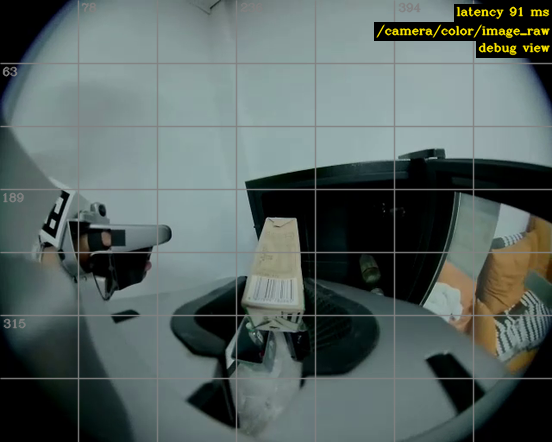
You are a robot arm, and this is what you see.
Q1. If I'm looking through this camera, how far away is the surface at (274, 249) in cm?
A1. 11.0 centimetres.

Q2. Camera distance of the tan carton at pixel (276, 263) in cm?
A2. 10.0 centimetres.

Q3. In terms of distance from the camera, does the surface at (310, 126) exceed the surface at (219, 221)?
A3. No.

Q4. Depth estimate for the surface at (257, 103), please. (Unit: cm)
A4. 51.5 centimetres.

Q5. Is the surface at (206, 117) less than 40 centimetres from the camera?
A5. No.

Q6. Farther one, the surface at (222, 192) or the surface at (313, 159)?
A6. The surface at (222, 192).

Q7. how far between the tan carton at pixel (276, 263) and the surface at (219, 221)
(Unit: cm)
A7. 59.6 centimetres.

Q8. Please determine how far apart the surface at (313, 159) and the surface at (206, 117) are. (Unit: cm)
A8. 58.3 centimetres.

